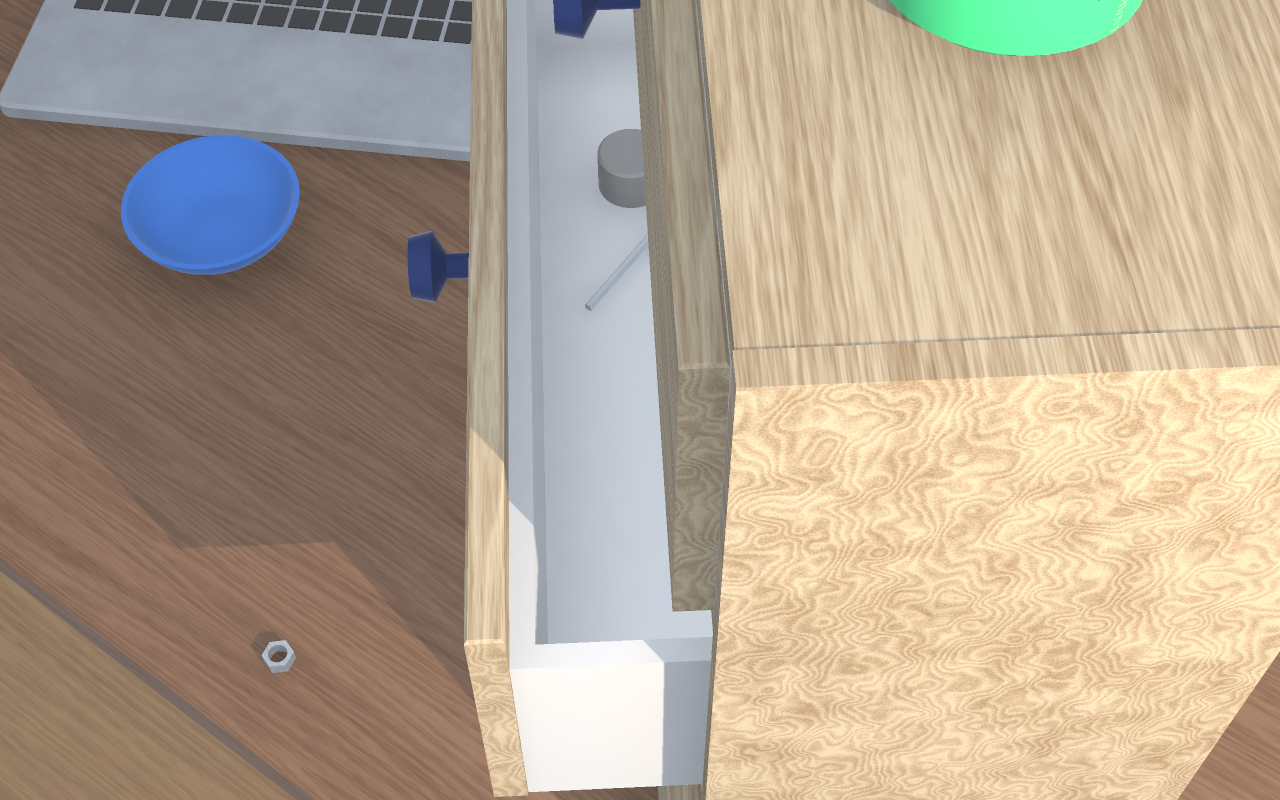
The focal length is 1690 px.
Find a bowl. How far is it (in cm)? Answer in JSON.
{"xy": [211, 204], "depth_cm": 94.5}
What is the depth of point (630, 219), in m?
0.749
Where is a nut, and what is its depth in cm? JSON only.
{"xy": [273, 650], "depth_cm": 79.0}
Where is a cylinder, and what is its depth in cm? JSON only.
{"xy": [622, 169], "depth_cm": 73.6}
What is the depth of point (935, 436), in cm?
39.0
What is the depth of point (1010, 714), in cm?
52.2
